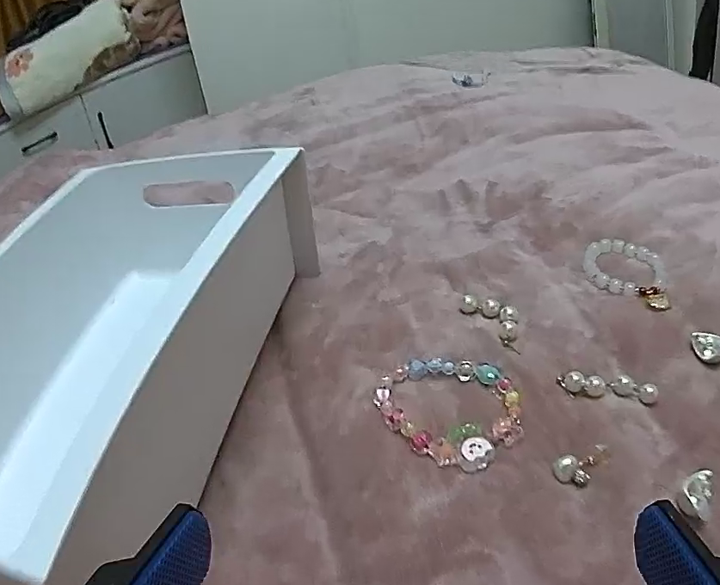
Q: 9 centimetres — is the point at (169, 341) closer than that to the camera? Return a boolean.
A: false
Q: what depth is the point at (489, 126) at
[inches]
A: About 22.2 inches from the camera.
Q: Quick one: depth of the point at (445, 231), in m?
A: Approximately 0.415 metres.
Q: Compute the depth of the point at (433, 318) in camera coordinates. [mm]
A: It's roughly 335 millimetres from the lens.
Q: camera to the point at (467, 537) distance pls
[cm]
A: 21.4 centimetres.
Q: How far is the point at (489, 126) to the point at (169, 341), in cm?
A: Best guess: 47.5 centimetres.
